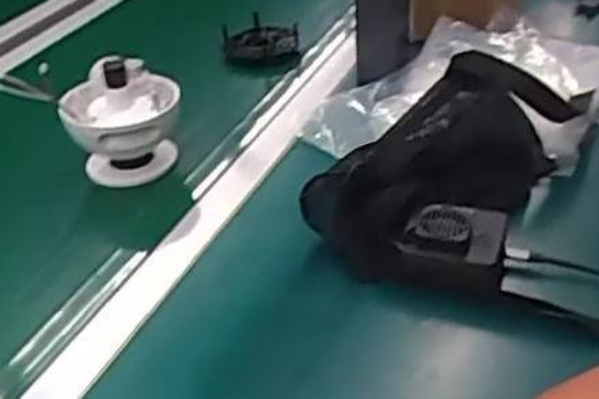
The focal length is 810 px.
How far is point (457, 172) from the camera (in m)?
0.679
